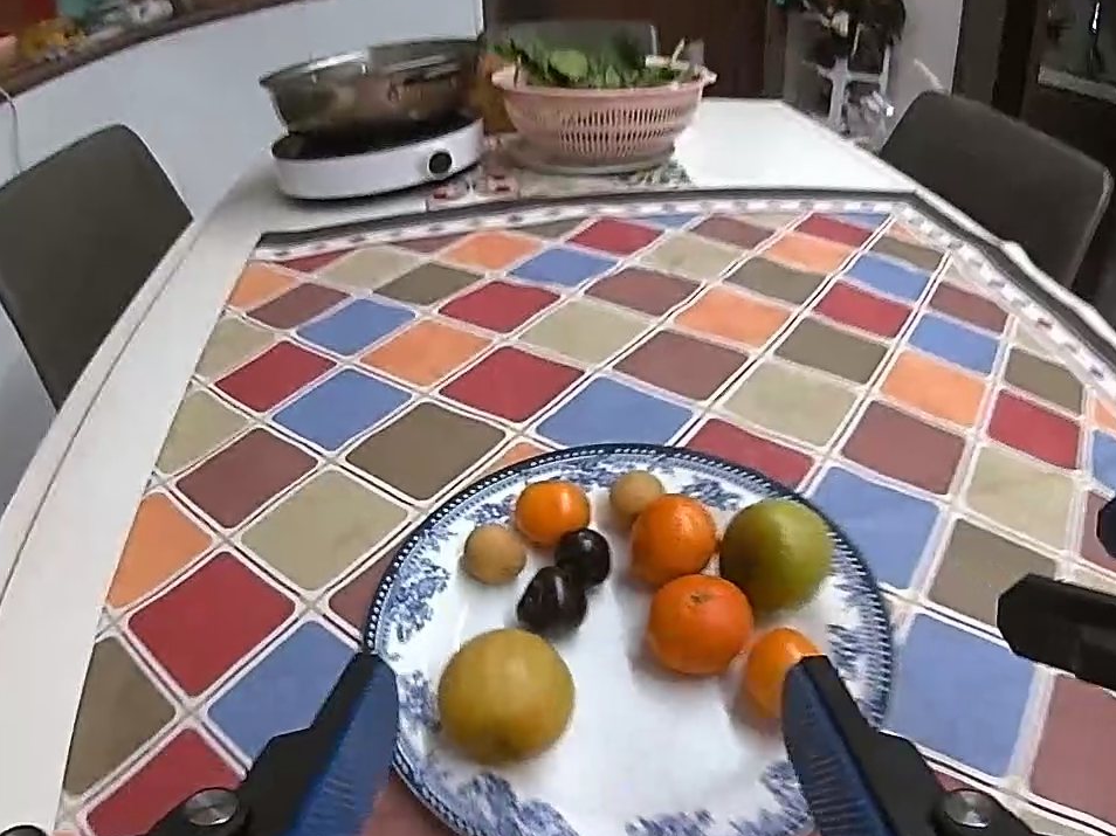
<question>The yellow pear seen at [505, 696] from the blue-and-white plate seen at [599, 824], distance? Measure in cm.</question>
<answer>6 centimetres</answer>
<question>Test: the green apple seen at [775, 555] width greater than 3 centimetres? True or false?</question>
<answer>True</answer>
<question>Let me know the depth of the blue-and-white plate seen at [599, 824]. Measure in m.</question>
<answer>0.23 metres</answer>
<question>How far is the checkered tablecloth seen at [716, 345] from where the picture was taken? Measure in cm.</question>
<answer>47 centimetres</answer>
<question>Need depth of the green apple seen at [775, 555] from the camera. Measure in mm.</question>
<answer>279 millimetres</answer>
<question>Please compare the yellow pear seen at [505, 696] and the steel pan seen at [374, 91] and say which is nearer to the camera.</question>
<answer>The yellow pear</answer>
